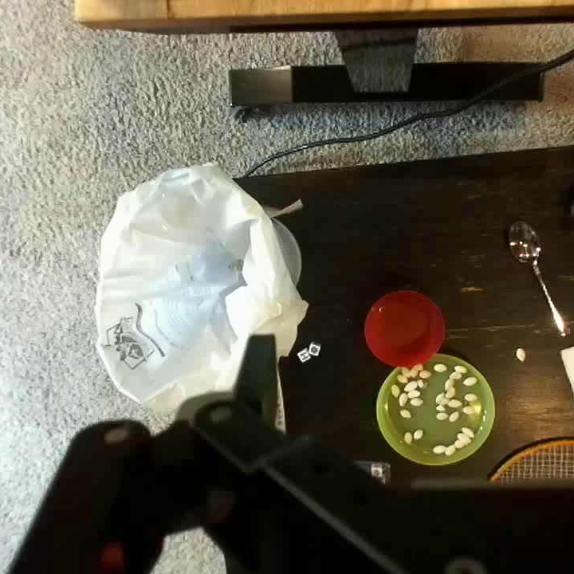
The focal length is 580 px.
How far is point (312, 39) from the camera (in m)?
1.221
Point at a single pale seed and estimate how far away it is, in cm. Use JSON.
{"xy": [520, 354], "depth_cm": 91.5}
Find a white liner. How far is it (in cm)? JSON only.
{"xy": [193, 281], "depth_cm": 68.0}
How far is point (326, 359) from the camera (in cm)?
95.4
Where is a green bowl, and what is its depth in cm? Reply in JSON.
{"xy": [429, 427], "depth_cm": 94.3}
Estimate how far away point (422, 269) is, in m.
0.913
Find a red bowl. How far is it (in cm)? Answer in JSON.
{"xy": [403, 328], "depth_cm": 92.4}
